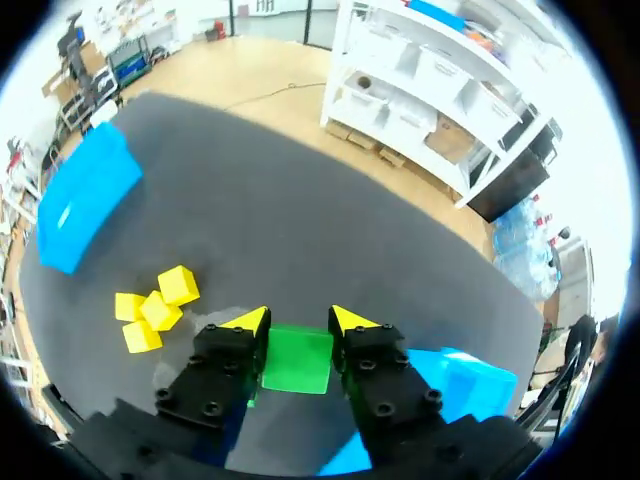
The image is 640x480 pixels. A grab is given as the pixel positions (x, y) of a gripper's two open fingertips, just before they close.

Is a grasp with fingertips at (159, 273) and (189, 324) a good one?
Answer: Yes

